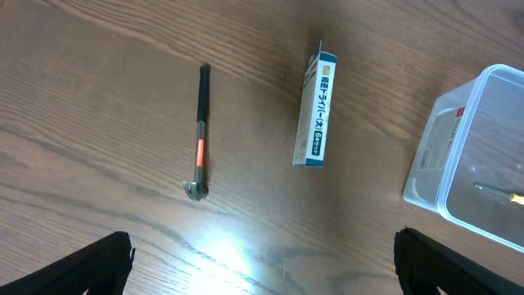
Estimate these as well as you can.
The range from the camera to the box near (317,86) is 307 millimetres.
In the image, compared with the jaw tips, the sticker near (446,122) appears higher.
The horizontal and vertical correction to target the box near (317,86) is 62 millimetres to the right and 1 millimetre up.
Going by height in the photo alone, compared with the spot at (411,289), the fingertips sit higher.
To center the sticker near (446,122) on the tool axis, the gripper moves 233 millimetres to the right and 47 millimetres down.
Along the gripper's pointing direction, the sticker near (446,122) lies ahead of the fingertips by 246 millimetres.
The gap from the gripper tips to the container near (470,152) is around 420 millimetres.
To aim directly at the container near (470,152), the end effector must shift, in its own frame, down.
